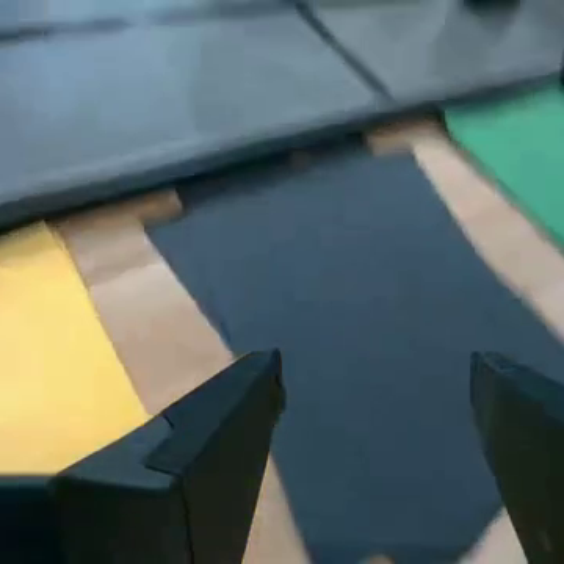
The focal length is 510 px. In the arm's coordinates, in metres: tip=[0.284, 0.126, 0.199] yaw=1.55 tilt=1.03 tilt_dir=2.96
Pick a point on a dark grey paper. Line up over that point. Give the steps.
Dark grey paper: pixel (357, 298)
Going straight down, the gripper lands at: (238, 557)
Offset right in the image ≈ 0.070 m
Offset up in the image ≈ 0.179 m
Image right, in the arm's axes = (cos(yaw), sin(yaw)) = (cos(1.55), sin(1.55)) = (0.021, 1.000)
Image up, in the arm's axes = (-sin(yaw), cos(yaw)) = (-1.000, 0.021)
Move = offset right * image right + offset up * image up = 0.070 * (0.021, 1.000) + 0.179 * (-1.000, 0.021) = (-0.178, 0.074) m
Target = tip + move = (0.284, 0.126) + (-0.178, 0.074) = (0.106, 0.200) m
Distance to move = sqrt((-0.178)^2 + 0.074^2) = 0.193 m
Already lined up (within 0.02 m)? 0.193 >= 0.02, so no
